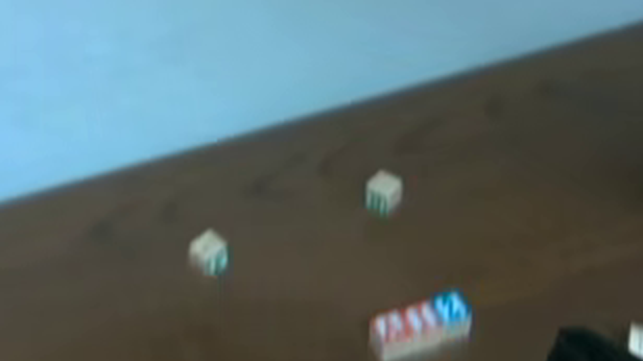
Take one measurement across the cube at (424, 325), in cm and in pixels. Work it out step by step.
Actual size: about 9.4 cm
Opposite edges: (373, 342), (468, 311)
Size in the image = sqrt((468 - 373)^2 + (342 - 311)^2) = 100 px
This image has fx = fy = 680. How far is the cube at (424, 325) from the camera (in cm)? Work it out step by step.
Distance from the camera = focal length * actual size / size in the image = 680 * 9.4 / 100 = 63.9 cm
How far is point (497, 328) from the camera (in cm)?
64.4
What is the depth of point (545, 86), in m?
0.909
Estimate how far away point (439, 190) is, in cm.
79.0
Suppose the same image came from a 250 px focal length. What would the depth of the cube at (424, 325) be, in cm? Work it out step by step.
Distance from the camera = focal length * actual size / size in the image = 250 * 9.4 / 100 = 23.5 cm
